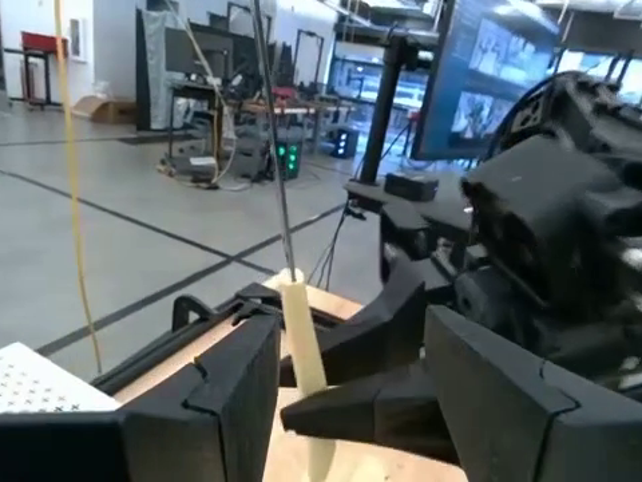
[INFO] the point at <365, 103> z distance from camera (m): 5.801
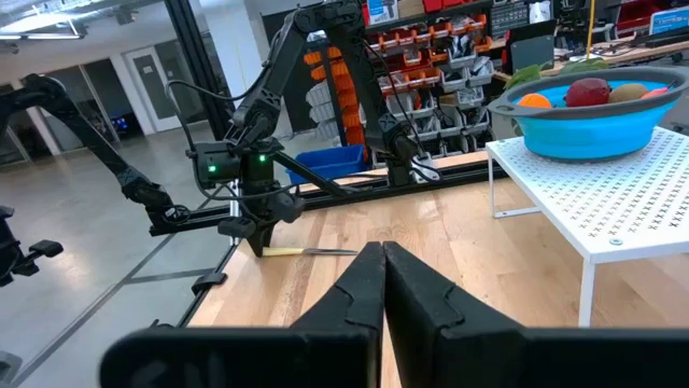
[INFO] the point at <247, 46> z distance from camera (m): 4.720
